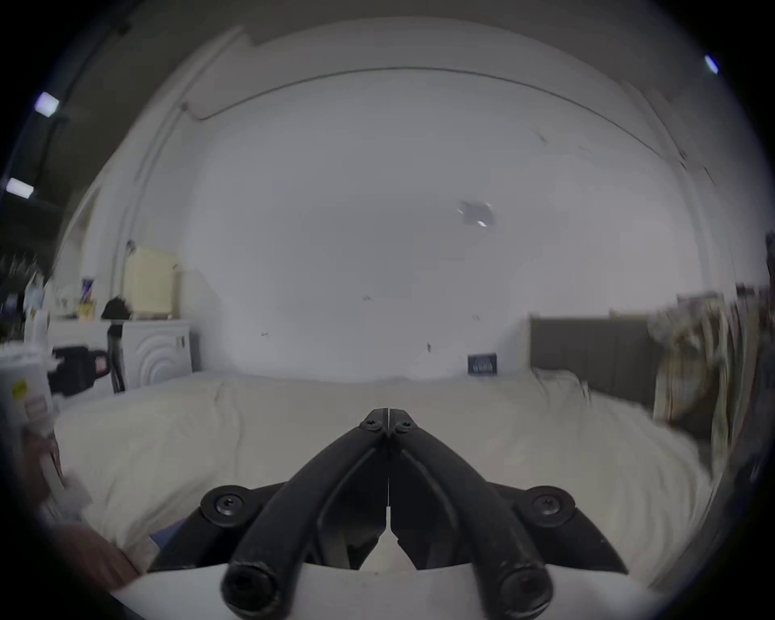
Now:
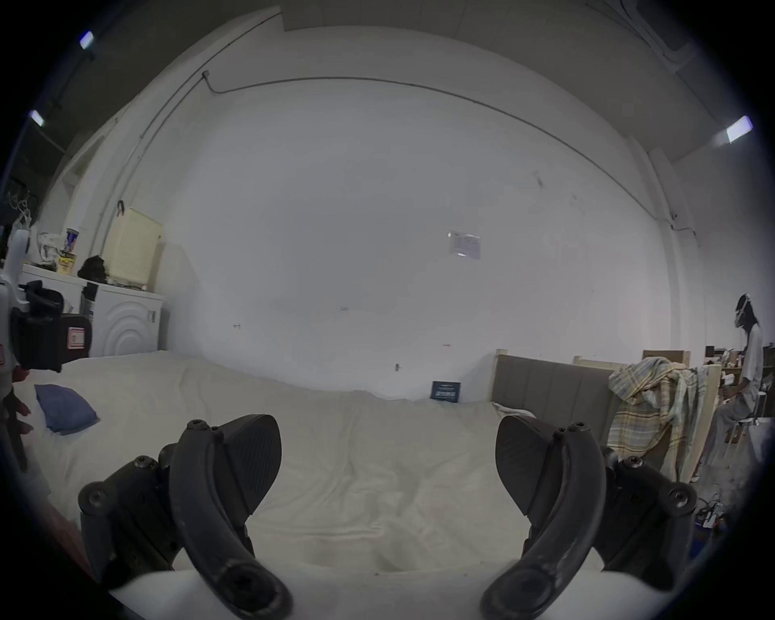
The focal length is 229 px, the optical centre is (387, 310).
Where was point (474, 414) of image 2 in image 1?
[515, 385]
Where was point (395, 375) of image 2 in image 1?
[428, 356]
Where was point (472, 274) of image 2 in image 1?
[489, 240]
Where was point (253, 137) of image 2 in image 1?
[244, 153]
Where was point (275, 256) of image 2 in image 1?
[289, 259]
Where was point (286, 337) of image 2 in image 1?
[314, 336]
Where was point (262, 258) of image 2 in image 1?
[277, 264]
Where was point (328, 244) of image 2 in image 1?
[339, 237]
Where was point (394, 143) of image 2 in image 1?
[382, 125]
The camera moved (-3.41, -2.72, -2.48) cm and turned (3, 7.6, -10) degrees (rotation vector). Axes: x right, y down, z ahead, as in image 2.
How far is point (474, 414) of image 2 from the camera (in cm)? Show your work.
In image 1: (515, 385)
Lens distortion: too large to triangulate
Depth by eye ≈ 96.3 cm
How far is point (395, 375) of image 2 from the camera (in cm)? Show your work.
In image 1: (428, 356)
Lens distortion: small
Without the rotation = (428, 356) rotated by (-3, -7.6, 10) degrees = (388, 372)
Shift in x = 388 - 395 = -7 px, too small to triangulate
Depth by eye ≈ 124.7 cm
